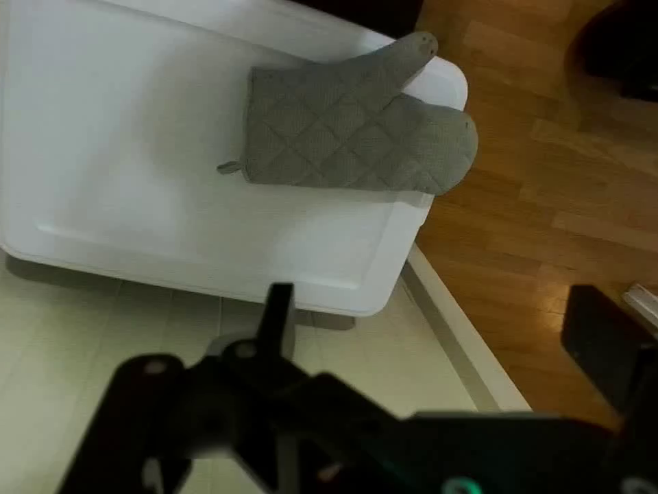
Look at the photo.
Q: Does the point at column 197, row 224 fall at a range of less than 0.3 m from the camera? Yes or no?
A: no
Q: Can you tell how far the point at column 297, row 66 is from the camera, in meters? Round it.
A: 0.64 m
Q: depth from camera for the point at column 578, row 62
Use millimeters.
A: 1389 mm
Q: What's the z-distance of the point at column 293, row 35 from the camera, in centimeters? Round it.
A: 62 cm
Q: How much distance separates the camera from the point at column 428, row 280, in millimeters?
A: 1129 mm
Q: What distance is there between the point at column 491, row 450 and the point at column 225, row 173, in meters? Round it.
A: 0.63 m
